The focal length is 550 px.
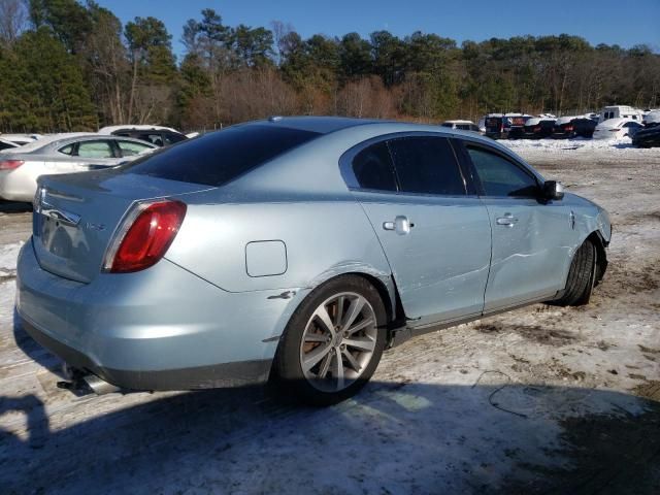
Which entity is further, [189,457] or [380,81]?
[380,81]

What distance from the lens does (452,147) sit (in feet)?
12.0

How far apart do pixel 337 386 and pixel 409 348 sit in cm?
97

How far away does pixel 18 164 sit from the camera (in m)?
8.85

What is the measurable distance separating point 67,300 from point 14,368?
137 centimetres

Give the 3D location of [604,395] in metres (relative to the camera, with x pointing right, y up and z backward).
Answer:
(1.59, -0.85, -3.19)

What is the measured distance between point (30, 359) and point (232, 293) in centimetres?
195

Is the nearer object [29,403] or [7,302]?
[29,403]

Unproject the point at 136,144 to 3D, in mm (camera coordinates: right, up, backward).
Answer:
(-3524, 1870, -10062)

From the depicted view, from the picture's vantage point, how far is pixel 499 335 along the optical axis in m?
4.06

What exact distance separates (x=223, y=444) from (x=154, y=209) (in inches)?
46.1

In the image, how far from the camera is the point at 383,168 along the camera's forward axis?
3244 mm

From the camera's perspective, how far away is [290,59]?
6719 cm

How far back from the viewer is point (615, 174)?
15008mm

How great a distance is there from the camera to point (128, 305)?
2326mm

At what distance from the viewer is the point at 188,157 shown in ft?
10.7

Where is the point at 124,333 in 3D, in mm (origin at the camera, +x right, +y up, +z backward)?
(-870, -364, -2334)

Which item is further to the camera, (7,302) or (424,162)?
(7,302)

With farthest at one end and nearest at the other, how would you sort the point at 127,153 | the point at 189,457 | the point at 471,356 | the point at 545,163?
the point at 545,163
the point at 127,153
the point at 471,356
the point at 189,457

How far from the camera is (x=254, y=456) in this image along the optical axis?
101 inches

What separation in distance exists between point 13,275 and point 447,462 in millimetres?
4852

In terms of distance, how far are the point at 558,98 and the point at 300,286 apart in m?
79.4

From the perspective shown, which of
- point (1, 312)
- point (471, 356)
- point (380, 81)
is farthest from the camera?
point (380, 81)
